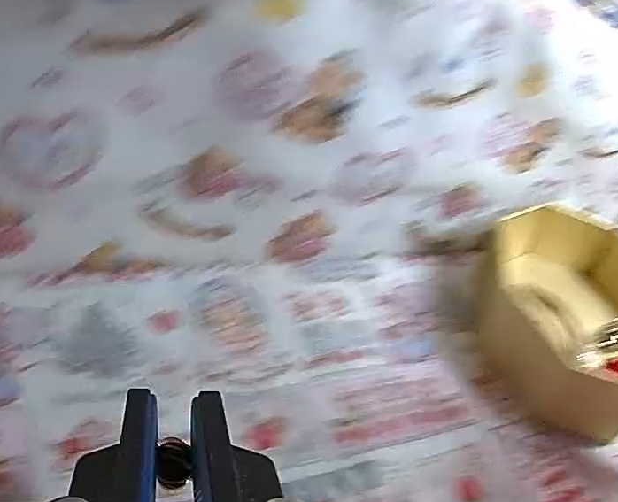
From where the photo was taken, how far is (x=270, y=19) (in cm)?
16.2

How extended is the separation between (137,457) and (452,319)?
0.653ft

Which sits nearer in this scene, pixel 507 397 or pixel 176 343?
pixel 176 343

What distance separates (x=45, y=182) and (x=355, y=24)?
0.121 m

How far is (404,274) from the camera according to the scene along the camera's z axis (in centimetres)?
26.8

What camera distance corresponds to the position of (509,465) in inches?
7.99

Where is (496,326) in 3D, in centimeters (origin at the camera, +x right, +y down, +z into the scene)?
(8.8, 3.3, 24.0)

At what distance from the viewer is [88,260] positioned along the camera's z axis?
20.6 centimetres

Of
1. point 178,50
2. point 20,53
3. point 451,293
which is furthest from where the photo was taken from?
point 451,293

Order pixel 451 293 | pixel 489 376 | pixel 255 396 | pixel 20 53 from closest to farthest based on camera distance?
pixel 20 53, pixel 255 396, pixel 489 376, pixel 451 293

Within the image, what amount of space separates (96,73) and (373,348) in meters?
0.153

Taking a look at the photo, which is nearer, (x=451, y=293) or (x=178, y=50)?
(x=178, y=50)

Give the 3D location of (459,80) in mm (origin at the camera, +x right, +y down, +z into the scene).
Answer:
(65, -69, 213)

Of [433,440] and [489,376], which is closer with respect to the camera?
[433,440]

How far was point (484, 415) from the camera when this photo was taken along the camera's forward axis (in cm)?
22.0

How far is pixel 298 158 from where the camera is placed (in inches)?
8.19

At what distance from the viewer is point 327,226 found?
244 millimetres

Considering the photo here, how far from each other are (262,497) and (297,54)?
0.140 m

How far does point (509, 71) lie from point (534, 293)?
123 mm

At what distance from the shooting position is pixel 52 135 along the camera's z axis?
16.0 centimetres

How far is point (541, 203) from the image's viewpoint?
305mm

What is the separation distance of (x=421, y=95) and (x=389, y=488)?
14.8cm

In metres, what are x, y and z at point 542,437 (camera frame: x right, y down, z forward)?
(0.109, 0.080, 0.219)
